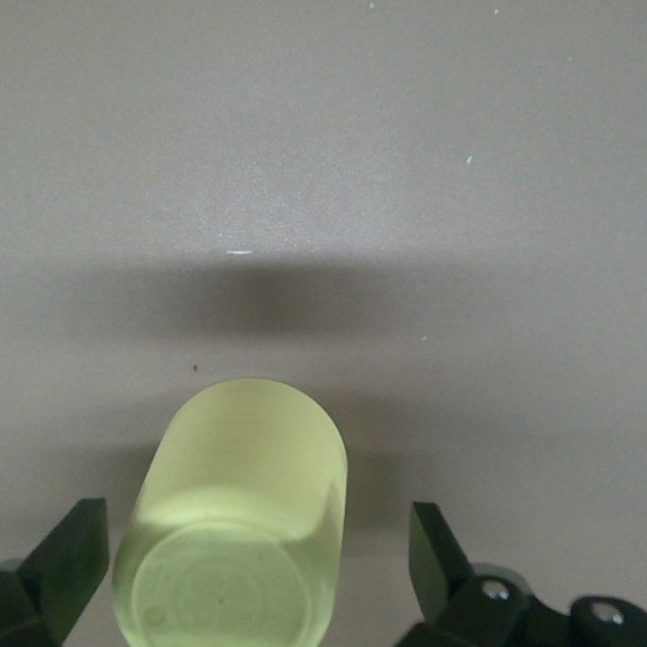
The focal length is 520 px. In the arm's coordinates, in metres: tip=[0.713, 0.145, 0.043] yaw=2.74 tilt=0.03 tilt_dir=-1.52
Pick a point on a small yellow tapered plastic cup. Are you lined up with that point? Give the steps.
Small yellow tapered plastic cup: at (228, 562)
Going straight down, the gripper lands at: (264, 515)
Offset right in the image ≈ -0.005 m
Offset up in the image ≈ 0.008 m, after correcting for the viewing angle (in raw pixels, the point is below the landing spot)
Image right, in the arm's axes = (cos(yaw), sin(yaw)) = (cos(2.74), sin(2.74)) = (-0.920, 0.391)
Image up, in the arm's axes = (-sin(yaw), cos(yaw)) = (-0.391, -0.920)
Move = offset right · image right + offset up · image up = -0.005 · (-0.920, 0.391) + 0.008 · (-0.391, -0.920) = (0.001, -0.009) m
Goal = tip + move = (0.713, 0.145) + (0.001, -0.009) = (0.714, 0.136) m
Length of the move = √(0.001² + (-0.009)²) = 0.009 m
Lined up (within 0.02 m)? 0.009 < 0.02, so yes
